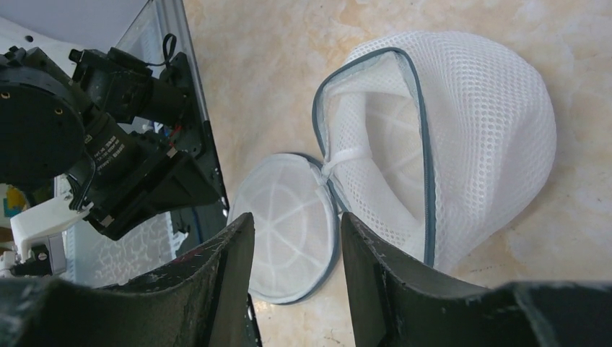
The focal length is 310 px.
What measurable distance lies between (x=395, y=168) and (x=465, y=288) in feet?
0.719

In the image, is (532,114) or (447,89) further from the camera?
(447,89)

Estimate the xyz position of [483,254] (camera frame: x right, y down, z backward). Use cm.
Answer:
(13.2, 5.8, -22.9)

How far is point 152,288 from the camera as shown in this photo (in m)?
0.063

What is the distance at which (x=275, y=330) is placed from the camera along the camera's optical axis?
1.087 ft

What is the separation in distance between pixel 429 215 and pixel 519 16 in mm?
181

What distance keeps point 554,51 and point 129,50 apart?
0.719 m

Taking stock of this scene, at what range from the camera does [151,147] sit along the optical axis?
286 mm

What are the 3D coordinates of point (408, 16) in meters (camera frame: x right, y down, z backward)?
(0.096, -0.150, -0.293)

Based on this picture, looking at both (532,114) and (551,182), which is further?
(551,182)

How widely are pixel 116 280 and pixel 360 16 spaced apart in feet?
1.831

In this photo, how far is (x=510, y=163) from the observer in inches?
7.28

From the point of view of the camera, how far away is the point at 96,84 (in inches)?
14.57

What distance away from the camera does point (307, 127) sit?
34.5 cm

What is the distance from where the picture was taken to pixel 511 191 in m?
0.188

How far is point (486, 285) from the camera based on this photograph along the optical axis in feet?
0.740

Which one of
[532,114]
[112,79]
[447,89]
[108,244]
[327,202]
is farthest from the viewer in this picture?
[108,244]
